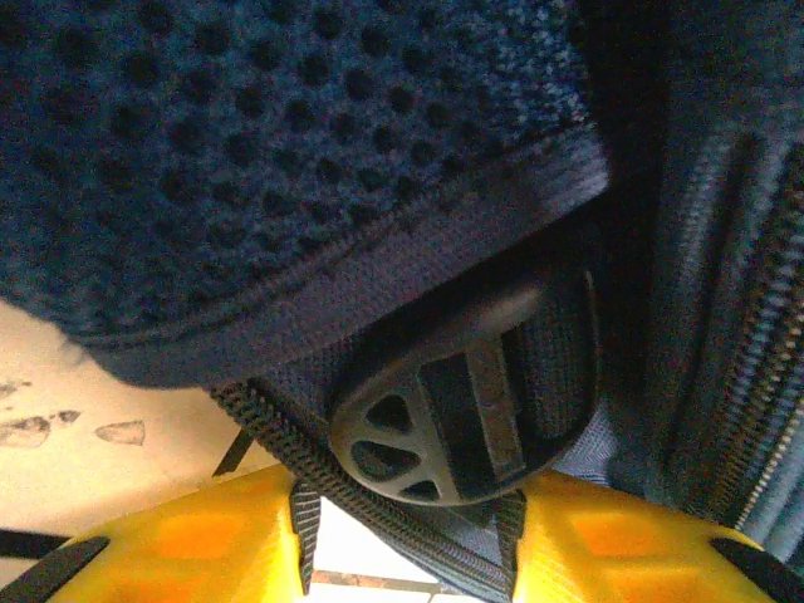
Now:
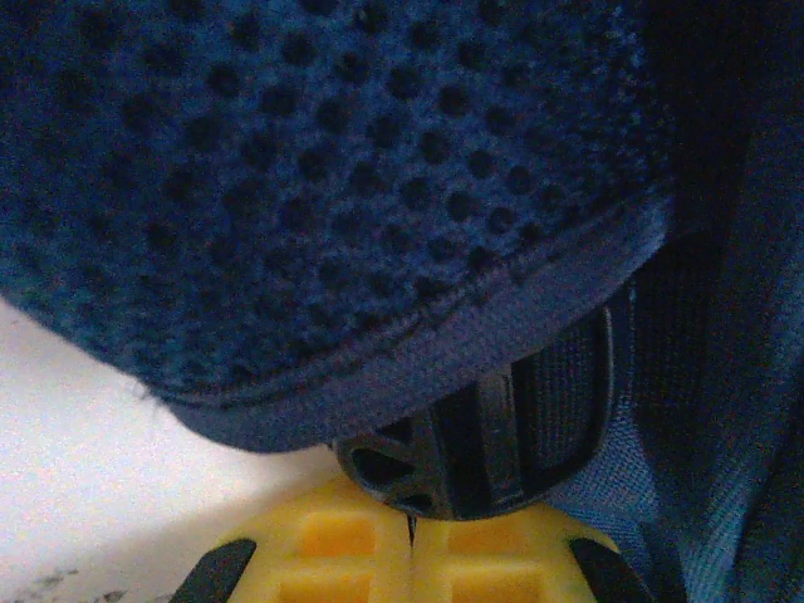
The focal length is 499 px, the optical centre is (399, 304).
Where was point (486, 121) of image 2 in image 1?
moved
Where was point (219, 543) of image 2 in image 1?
on the gripper
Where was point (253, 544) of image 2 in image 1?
on the gripper
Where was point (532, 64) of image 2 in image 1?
moved
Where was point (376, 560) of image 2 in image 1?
moved
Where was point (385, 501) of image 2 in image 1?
on the gripper
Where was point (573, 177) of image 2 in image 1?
moved
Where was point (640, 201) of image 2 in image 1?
moved
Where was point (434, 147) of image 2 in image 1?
moved
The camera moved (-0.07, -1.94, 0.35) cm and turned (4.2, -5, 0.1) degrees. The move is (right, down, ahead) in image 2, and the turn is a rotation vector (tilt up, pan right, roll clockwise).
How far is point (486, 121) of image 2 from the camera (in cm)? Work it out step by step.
In image 1: it moved, so can't triangulate
Depth ≈ 4.7 cm
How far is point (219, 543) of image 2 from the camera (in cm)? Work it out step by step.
In image 1: it moves with the camera, so can't triangulate
Depth ≈ 6.3 cm
